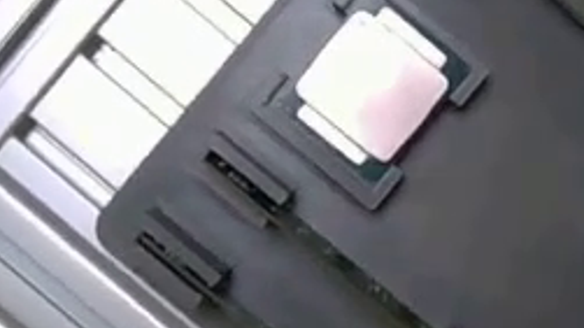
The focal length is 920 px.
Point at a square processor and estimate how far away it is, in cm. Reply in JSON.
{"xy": [373, 82], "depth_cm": 31.7}
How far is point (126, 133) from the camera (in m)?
0.342
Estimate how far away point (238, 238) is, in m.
0.334
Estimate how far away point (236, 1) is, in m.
0.338
